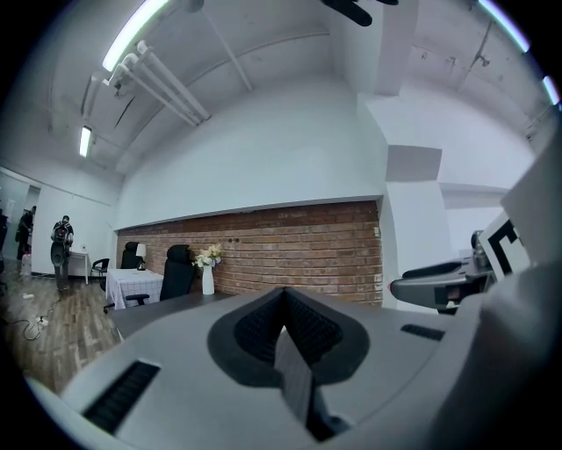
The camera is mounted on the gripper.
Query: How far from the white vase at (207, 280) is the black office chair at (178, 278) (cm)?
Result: about 37.3cm
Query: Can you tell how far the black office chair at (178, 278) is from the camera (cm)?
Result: about 99.3cm
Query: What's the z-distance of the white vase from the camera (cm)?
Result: about 92.9cm
